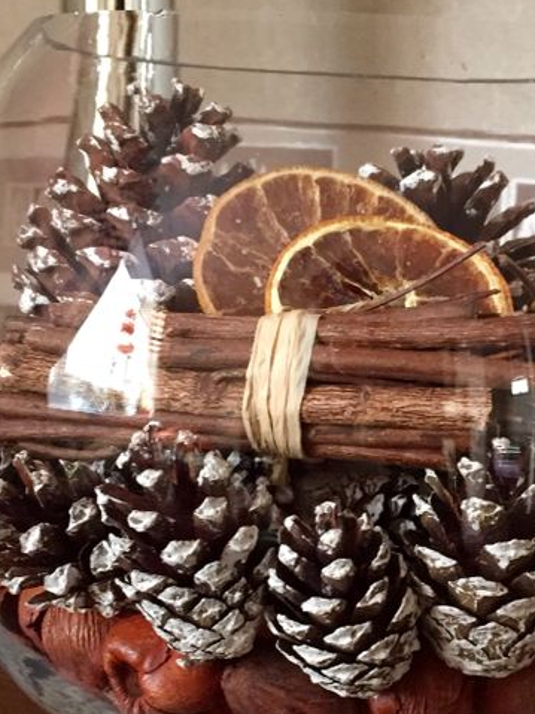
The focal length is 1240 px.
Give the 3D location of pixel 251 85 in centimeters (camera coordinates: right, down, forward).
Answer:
(-1, -9, 42)

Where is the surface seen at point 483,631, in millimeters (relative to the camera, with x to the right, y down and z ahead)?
(54, 69, 303)

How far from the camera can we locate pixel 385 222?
33 cm

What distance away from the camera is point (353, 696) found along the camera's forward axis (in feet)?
1.04

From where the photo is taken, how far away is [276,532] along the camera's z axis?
0.98ft

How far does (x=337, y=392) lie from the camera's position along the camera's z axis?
30 centimetres

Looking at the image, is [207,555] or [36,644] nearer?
[207,555]

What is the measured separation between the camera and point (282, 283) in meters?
0.32

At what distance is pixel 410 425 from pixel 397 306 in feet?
0.10

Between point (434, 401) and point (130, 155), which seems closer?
point (434, 401)

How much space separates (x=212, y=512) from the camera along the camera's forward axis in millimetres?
294

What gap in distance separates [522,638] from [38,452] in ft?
0.44

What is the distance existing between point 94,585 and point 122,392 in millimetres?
54

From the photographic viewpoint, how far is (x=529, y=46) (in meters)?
0.41

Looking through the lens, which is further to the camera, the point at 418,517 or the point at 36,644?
the point at 36,644

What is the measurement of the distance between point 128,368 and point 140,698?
0.32ft

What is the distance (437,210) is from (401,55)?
0.18 meters

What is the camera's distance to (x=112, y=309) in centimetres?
32

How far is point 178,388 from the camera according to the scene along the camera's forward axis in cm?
31

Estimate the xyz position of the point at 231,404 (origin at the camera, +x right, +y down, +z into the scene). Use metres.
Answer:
(-0.01, 0.01, 0.30)

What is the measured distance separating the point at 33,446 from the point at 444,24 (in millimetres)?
229
